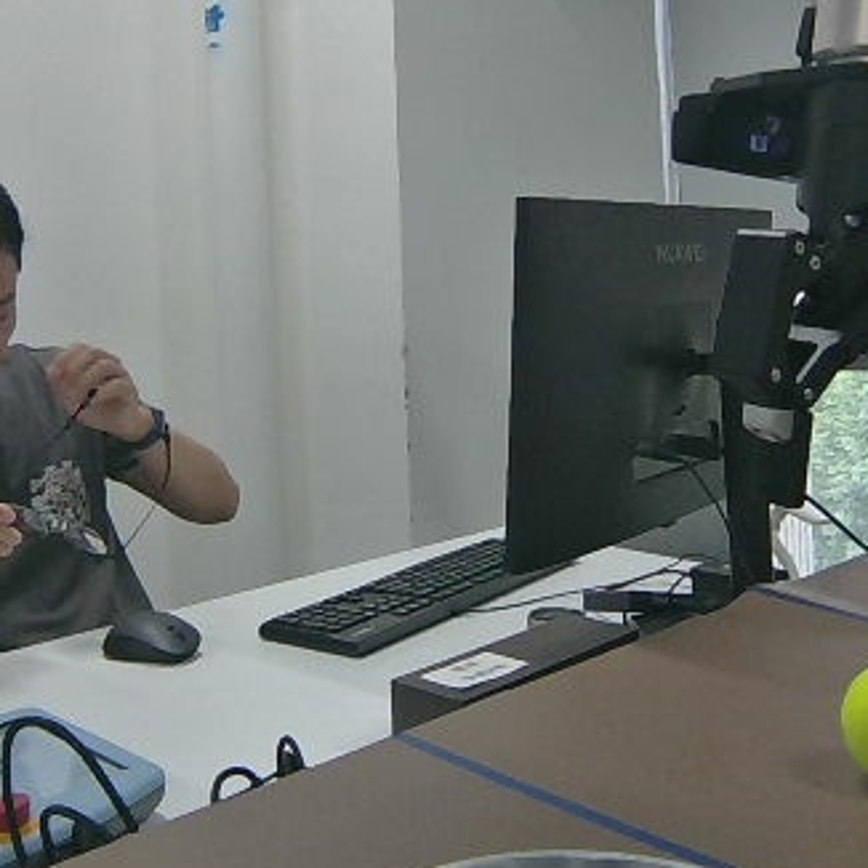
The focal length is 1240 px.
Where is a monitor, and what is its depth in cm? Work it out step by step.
Position in the image: (619, 280)
Edges: (631, 537), (642, 202)
Span in pixels = sqrt((642 - 631)^2 + (537 - 202)^2) = 335 px
Real span ≈ 31.8 cm
Distance from the camera = focal length * real span / span in pixels = 1240 * 31.8 / 335 = 117.7 cm
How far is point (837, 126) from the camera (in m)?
0.474
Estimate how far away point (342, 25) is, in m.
2.565
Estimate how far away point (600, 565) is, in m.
1.541
